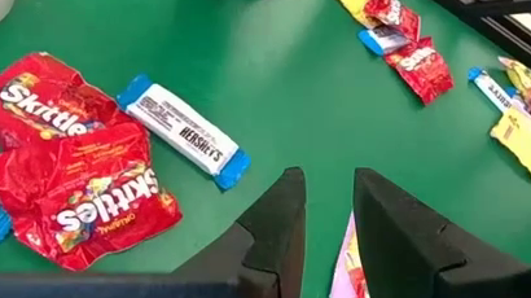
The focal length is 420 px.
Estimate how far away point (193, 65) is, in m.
0.32
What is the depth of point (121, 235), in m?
0.23
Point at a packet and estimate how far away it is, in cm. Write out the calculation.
Position in the image: (87, 202)
Edge pixels: (61, 140), (110, 251)
Span in pixels = sqrt((110 - 61)**2 + (251 - 140)**2) = 121 px
Actual span ~ 6.6 cm
Distance from the camera = focal length * actual span / span in pixels = 420 * 6.6 / 121 = 22.9 cm
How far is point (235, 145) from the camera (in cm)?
28.8
